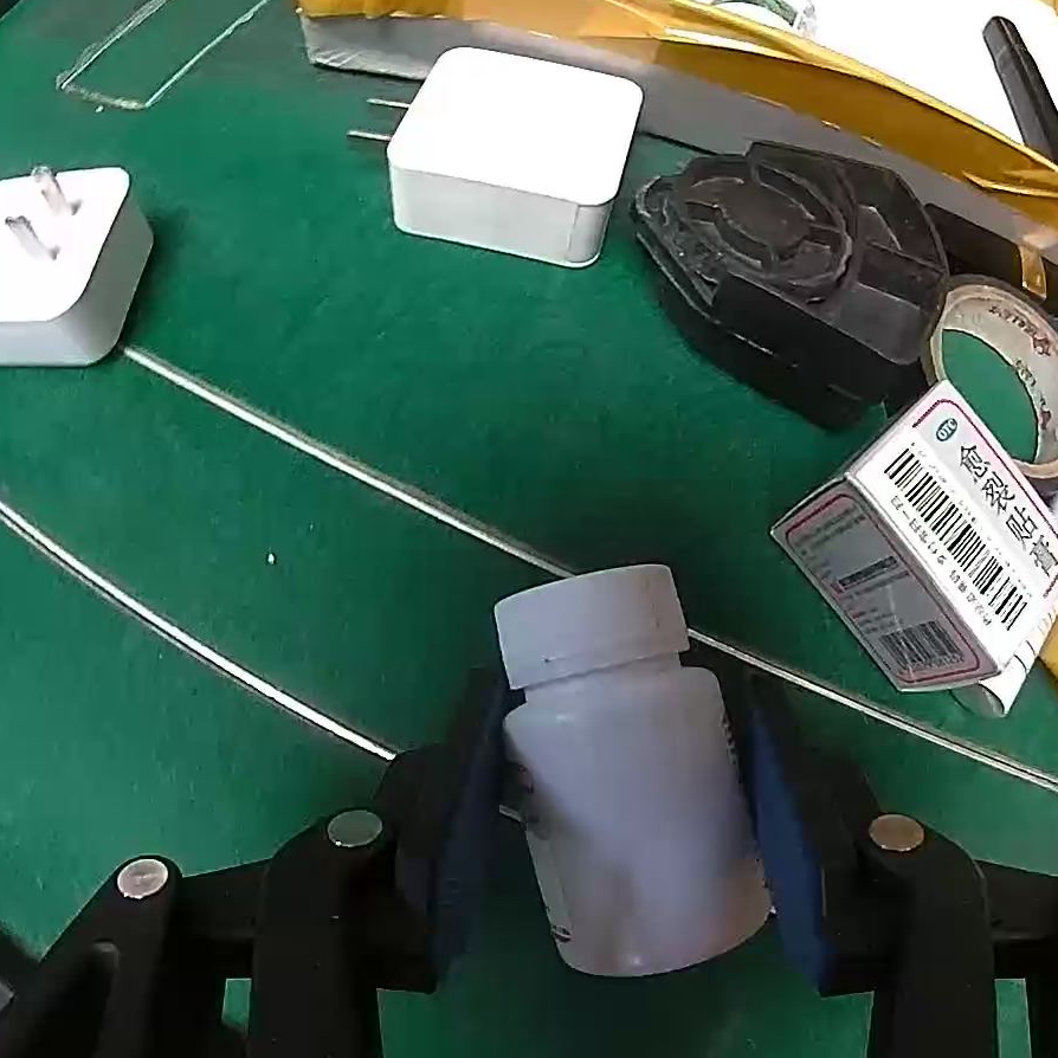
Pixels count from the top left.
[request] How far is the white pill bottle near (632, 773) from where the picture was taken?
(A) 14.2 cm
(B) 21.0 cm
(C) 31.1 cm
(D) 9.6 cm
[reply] D
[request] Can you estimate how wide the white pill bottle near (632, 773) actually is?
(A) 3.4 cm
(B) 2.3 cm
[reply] A
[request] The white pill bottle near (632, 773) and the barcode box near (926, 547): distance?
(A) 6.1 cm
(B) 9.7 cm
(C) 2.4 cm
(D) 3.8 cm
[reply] A
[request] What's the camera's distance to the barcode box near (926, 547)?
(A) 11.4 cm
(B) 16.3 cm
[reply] A
